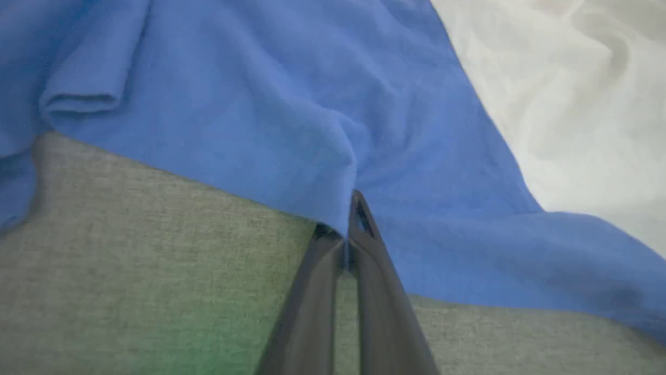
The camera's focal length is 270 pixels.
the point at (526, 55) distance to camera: 17 cm
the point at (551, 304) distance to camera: 12 cm
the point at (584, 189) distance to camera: 14 cm
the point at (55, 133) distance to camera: 11 cm
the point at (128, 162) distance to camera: 11 cm
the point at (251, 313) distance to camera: 10 cm
